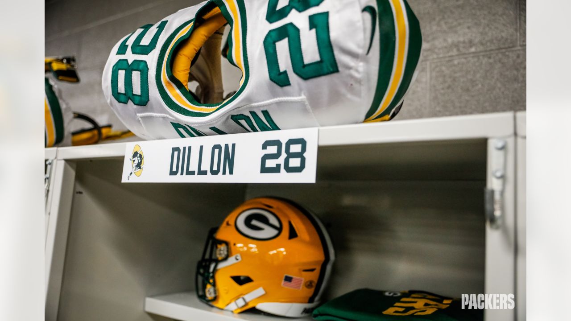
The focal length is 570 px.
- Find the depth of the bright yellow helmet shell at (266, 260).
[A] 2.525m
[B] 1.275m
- B
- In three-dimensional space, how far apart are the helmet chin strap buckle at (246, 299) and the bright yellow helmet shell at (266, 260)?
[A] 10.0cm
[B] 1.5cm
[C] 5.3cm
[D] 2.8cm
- A
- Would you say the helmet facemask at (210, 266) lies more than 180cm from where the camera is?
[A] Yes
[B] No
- B
